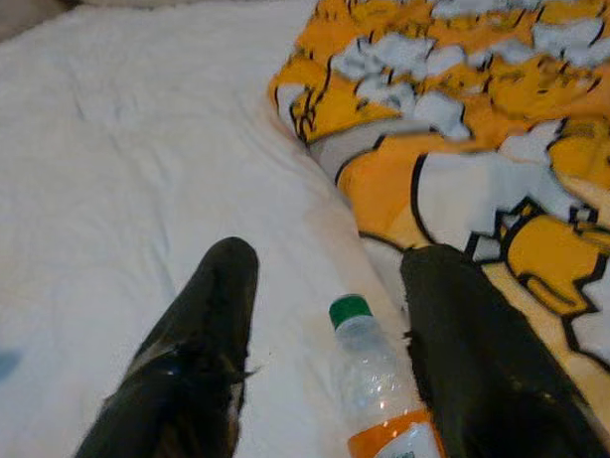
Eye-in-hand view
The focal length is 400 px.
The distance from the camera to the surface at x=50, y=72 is 74 centimeters.
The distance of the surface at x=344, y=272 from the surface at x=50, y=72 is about 73 centimeters.
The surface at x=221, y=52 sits 72 centimeters from the camera.
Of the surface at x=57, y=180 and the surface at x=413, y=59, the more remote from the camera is the surface at x=413, y=59.
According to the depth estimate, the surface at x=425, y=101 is 47 centimeters from the camera.
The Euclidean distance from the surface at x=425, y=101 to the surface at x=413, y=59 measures 15 centimeters.
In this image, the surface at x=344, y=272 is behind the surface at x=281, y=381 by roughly 6 centimeters.
